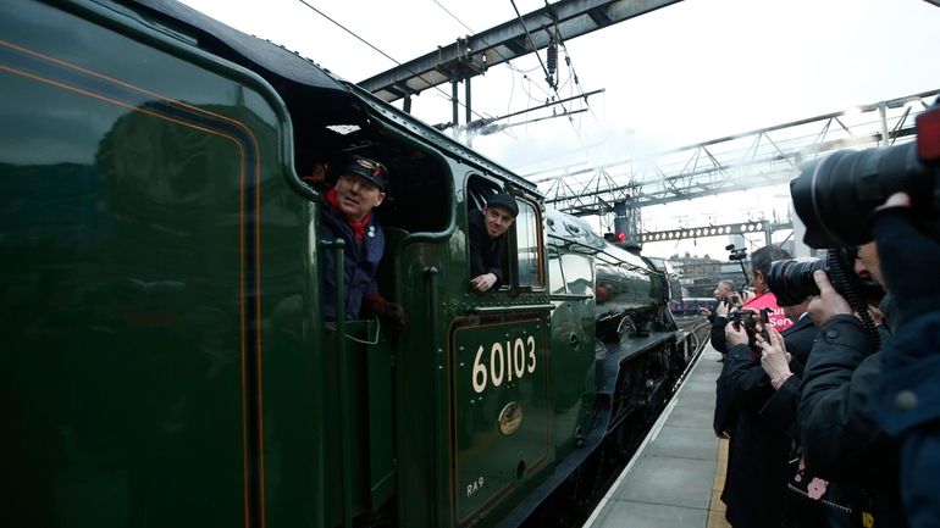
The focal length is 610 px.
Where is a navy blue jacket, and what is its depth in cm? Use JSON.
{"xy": [352, 262], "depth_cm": 284.7}
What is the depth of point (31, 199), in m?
1.64
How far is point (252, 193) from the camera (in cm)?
217.6
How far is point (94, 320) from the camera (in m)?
1.73
